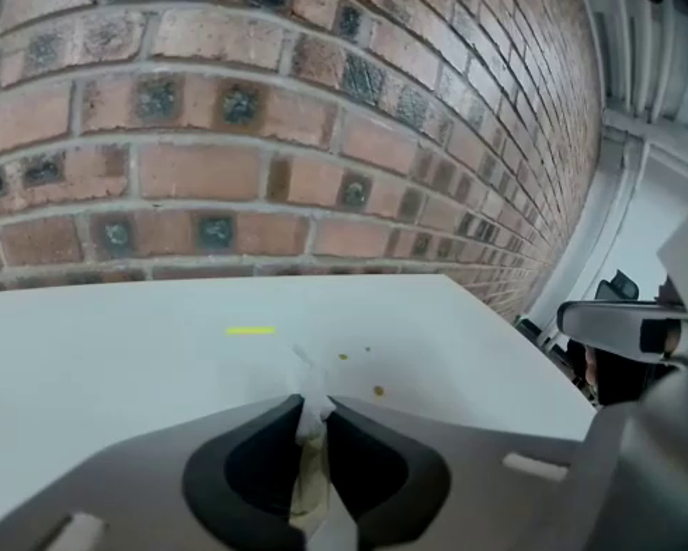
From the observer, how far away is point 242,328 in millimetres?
155

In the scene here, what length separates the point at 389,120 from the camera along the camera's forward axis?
0.718 ft

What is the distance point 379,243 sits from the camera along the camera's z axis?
31.1 centimetres

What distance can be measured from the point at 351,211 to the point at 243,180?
0.130 m

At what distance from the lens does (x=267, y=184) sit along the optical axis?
7.46 inches

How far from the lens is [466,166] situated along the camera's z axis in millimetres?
326

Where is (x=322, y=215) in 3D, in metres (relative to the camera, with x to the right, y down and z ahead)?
(-0.024, -0.069, 0.239)

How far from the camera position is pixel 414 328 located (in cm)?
23.3

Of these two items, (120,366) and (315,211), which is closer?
(120,366)

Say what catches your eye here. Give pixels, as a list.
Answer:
- brick wall (209, 101)

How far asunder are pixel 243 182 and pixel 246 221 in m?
0.039

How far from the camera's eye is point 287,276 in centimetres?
25.4

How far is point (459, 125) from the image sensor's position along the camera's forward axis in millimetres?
275

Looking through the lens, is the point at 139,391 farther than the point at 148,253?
No

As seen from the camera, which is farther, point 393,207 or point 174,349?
point 393,207

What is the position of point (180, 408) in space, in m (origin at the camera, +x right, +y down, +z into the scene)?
(-0.092, 0.077, 0.086)

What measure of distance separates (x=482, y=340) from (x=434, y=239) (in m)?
0.193

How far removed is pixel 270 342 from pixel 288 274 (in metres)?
0.115
